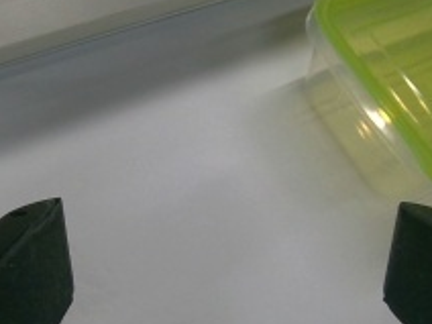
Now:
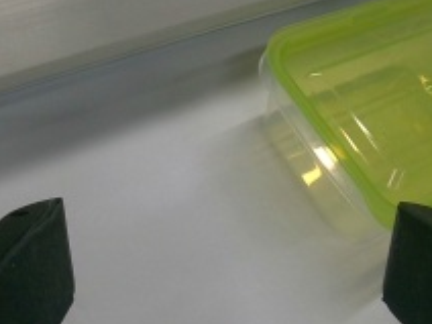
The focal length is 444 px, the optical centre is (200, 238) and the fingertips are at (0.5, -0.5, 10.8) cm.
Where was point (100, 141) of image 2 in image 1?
[134, 105]
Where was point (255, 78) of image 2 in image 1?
[302, 37]
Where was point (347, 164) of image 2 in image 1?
[398, 121]
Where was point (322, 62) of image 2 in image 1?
[372, 19]
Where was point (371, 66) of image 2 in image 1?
[422, 25]
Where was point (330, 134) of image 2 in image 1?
[381, 92]
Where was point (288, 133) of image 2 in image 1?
[334, 94]
